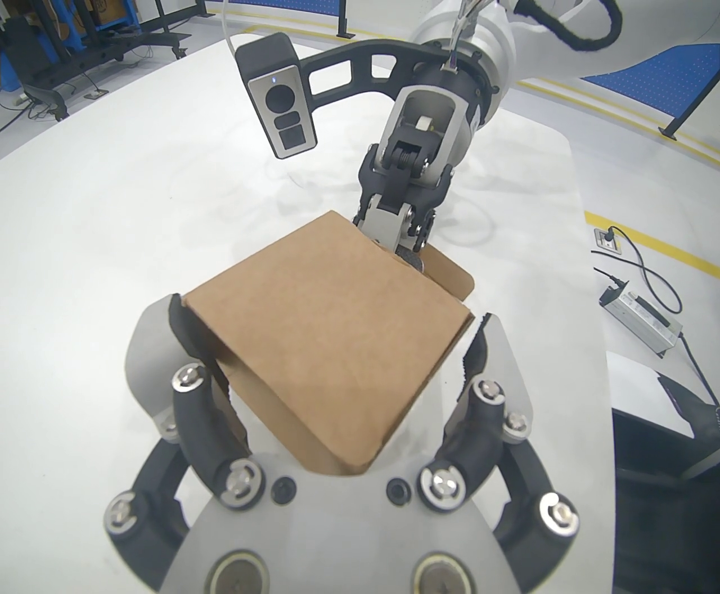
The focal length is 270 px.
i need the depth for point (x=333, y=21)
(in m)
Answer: 2.269 metres
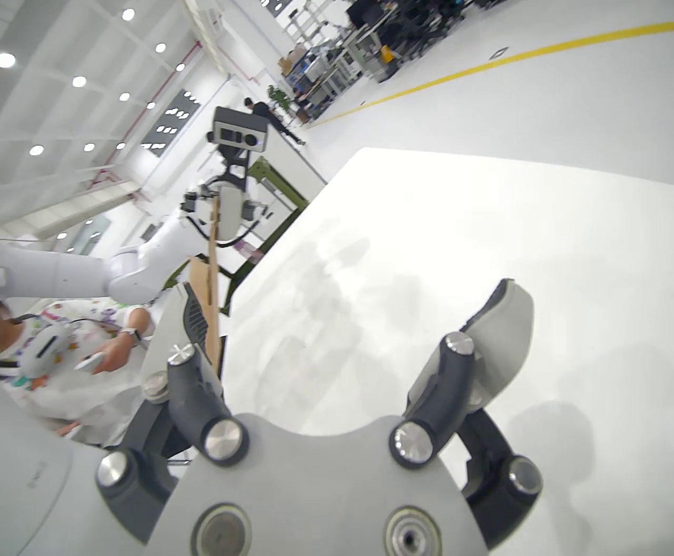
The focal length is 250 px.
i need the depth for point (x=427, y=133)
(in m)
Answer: 1.876 metres
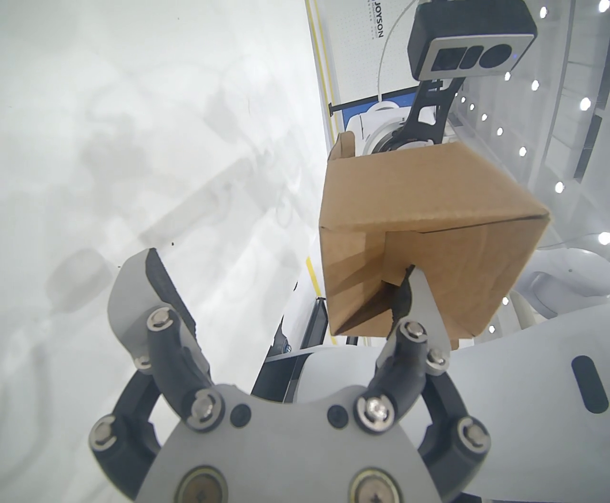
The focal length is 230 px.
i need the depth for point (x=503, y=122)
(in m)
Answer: 4.657 metres
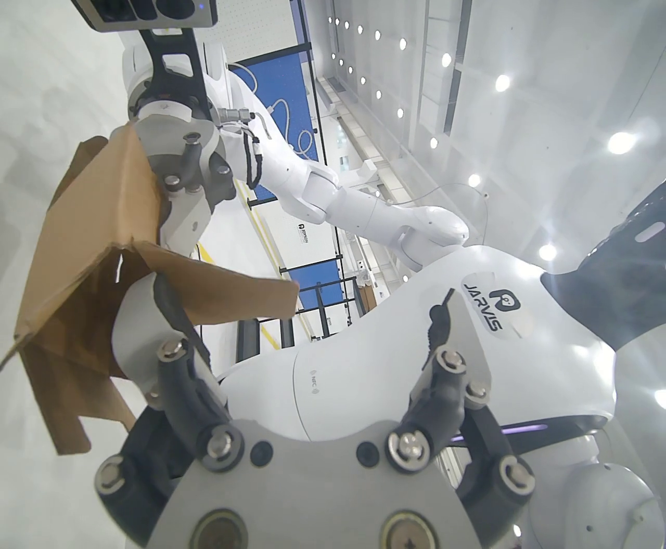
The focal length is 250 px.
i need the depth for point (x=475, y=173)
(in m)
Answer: 4.267 metres
